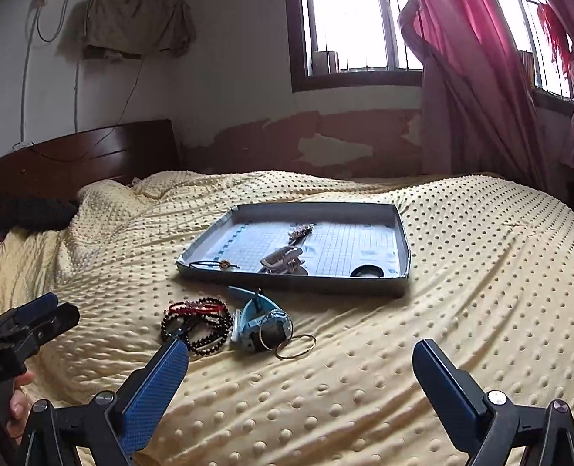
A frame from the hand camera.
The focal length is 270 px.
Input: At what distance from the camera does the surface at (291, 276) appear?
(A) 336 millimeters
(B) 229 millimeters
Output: A
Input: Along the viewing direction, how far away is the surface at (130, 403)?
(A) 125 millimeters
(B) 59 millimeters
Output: B
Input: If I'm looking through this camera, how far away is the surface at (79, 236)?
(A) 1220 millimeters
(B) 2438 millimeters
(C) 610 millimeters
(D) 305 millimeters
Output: C
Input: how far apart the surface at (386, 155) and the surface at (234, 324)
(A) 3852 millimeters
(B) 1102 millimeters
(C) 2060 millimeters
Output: B
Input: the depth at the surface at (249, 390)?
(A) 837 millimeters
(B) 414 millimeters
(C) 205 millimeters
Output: C
